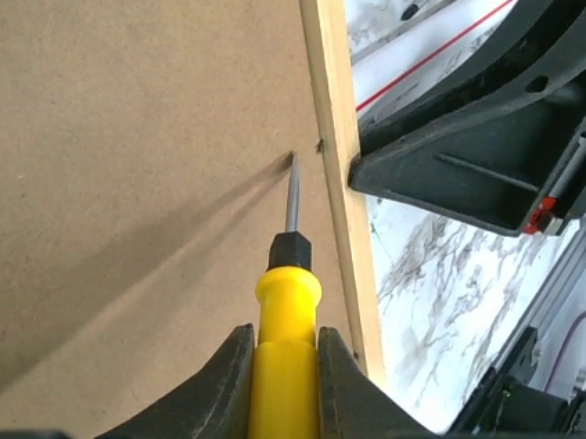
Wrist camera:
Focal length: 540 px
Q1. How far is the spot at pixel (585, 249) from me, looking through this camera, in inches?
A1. 27.3 inches.

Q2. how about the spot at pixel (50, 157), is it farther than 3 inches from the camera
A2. Yes.

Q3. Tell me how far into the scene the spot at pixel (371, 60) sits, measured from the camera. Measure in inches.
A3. 10.6 inches.

